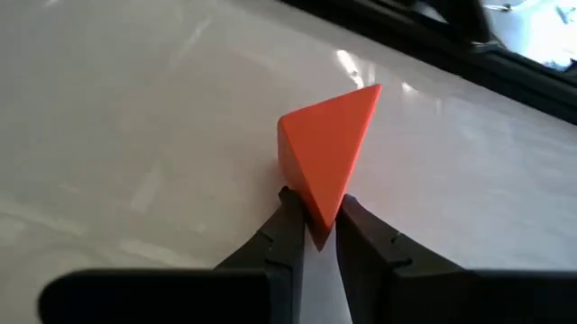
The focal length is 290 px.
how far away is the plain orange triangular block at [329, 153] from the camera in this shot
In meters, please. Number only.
0.090
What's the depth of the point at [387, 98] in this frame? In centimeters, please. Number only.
15.5
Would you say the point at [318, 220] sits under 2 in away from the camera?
no
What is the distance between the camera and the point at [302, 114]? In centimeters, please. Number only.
9.9
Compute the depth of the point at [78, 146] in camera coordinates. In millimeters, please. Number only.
103
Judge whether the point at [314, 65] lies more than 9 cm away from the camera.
yes
